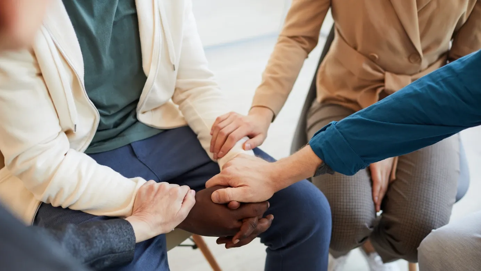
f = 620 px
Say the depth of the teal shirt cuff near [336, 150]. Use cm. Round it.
About 113cm from the camera.
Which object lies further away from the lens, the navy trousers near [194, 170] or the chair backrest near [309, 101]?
The farther one is the chair backrest.
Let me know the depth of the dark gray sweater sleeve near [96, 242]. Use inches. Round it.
Approximately 39in.
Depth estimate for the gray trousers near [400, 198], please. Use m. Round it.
I'd say 1.32m.
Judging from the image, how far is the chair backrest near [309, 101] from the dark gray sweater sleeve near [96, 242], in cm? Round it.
71cm
